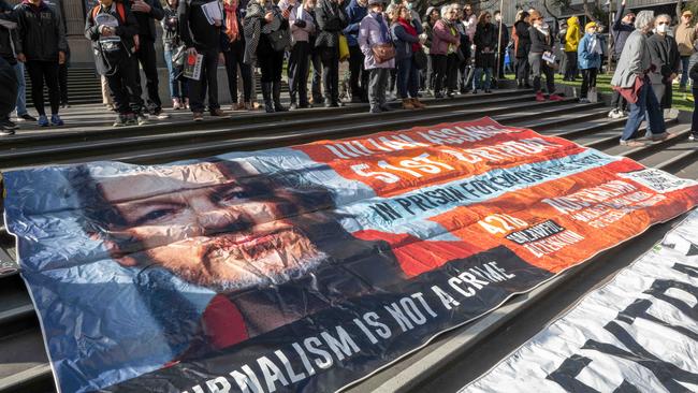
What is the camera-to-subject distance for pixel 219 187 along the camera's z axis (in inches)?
165

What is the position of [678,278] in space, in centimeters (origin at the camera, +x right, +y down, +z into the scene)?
(246, 61, 381)

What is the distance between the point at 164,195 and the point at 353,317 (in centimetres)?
187

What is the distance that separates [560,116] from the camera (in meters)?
9.89

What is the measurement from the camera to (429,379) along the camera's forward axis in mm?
2676

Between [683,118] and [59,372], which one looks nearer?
[59,372]

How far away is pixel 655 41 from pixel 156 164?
23.7 ft

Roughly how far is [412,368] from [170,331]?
4.12ft

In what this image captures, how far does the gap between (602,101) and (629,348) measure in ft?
33.6

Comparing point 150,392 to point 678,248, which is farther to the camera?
point 678,248

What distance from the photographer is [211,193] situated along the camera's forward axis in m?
4.04

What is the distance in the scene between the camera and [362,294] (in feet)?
10.4

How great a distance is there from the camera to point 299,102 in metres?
8.01

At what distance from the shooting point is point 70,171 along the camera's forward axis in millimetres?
3959

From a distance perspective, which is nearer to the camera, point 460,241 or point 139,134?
point 460,241

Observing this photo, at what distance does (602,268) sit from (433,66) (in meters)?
6.73

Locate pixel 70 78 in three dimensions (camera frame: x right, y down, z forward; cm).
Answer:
(-727, -307, 1330)

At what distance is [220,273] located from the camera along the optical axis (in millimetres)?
3094

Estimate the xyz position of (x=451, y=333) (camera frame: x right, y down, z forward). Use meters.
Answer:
(0.60, 0.81, 3.01)

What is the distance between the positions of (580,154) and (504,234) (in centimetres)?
349

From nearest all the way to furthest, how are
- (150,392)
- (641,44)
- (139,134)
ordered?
(150,392)
(139,134)
(641,44)

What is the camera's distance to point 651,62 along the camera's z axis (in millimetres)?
7539

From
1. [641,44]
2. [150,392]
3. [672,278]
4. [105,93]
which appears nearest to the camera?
[150,392]
